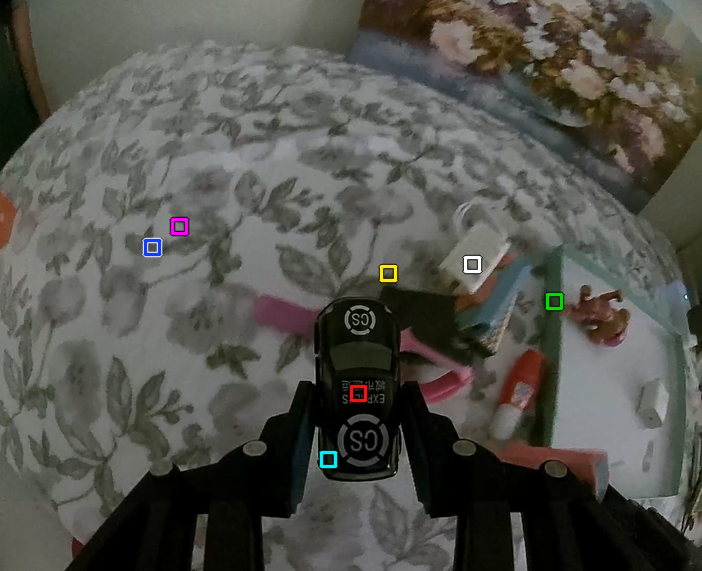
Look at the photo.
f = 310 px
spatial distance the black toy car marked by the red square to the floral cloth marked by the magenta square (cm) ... 22
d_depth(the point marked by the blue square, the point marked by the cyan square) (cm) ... 12
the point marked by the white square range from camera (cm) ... 21
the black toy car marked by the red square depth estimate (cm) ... 10
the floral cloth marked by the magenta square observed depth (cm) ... 23
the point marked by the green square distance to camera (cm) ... 24
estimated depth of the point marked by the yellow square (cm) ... 24
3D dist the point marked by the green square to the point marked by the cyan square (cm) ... 24
